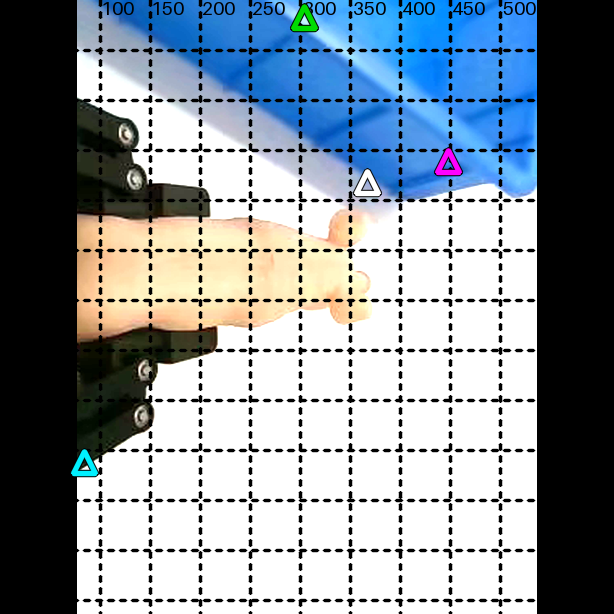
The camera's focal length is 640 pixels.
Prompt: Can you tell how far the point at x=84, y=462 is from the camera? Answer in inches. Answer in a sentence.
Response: The depth is 5.3 in.

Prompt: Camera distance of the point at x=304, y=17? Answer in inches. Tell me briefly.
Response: About 7.8 in.

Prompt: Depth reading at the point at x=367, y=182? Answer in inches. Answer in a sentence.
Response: It's roughly 11.8 in from the lens.

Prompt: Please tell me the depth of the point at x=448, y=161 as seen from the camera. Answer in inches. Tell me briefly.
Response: 10.2 in.

